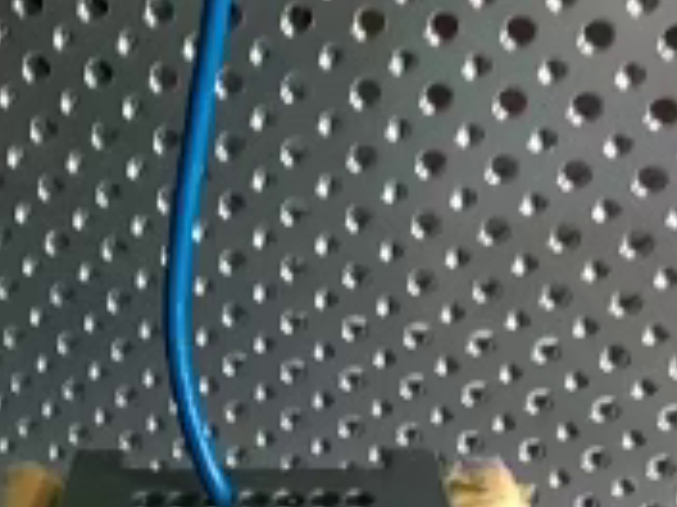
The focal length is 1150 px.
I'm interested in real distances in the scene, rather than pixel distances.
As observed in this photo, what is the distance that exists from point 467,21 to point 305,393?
13.7 centimetres

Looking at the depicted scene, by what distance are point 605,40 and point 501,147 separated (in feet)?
0.13

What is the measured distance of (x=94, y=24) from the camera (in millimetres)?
336

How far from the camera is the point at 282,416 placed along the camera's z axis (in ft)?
1.30

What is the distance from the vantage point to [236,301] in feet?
1.23

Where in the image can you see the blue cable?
[186,232]

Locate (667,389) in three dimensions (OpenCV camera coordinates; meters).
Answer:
(0.101, 0.043, 0.366)

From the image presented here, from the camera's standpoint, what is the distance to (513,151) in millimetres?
336

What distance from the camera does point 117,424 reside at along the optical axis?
0.41 m

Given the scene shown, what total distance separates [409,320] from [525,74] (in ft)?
0.28

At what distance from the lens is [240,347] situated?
0.38m

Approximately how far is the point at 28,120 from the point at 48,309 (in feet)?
0.23

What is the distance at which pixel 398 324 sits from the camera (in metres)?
0.37

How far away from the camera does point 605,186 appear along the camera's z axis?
33.7 centimetres

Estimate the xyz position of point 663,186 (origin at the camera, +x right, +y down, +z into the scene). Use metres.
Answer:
(0.090, -0.018, 0.336)
